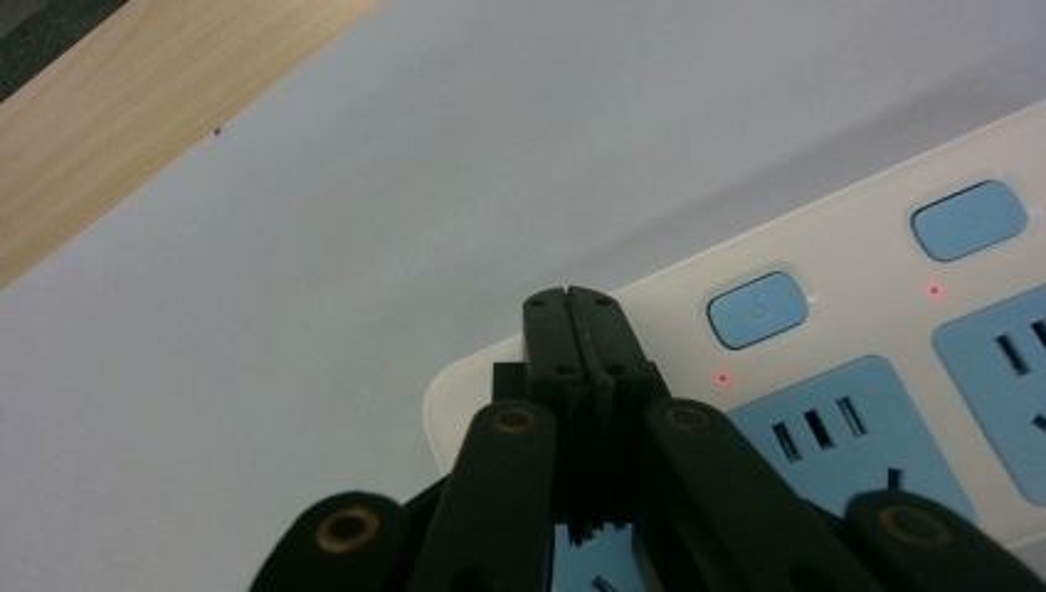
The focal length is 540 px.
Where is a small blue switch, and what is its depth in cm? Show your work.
Location: (975, 218)
Edge pixels: (957, 193), (980, 247)
Apparent span = √((980 − 957)² + (247 − 193)²) = 59 px
Physical span ≈ 1.1 cm
Depth = focal length × physical span / apparent span = 540 × 1.1 / 59 = 10.1 cm
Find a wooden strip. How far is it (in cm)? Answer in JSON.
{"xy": [183, 57], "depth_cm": 21.7}
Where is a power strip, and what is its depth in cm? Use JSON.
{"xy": [852, 282], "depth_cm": 10.4}
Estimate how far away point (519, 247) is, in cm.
15.0
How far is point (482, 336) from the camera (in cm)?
14.8
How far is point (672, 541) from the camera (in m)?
0.067
